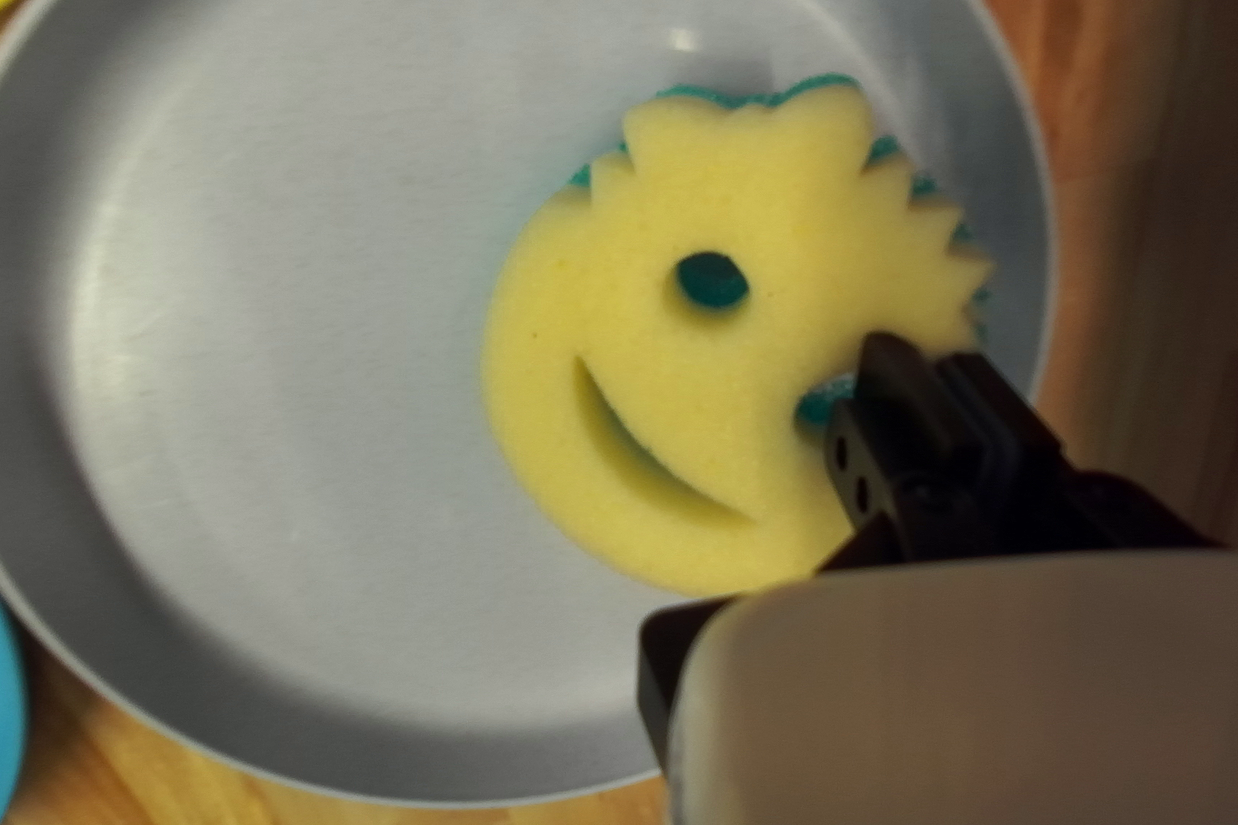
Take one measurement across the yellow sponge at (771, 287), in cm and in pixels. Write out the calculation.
Actual size ≈ 9.6 cm
Opposite edges: (556, 523), (896, 150)
Apparent size = √((896 - 556)² + (523 - 150)²) = 505 px
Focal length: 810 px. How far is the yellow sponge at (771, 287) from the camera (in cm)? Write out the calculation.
Depth = focal length · actual size / apparent size = 810 · 9.6 / 505 = 15.4 cm
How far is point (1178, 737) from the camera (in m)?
0.062
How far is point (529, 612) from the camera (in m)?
0.239
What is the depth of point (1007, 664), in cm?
6.9
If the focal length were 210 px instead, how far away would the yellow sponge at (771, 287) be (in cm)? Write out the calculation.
Depth = focal length · actual size / apparent size = 210 · 9.6 / 505 = 4.0 cm
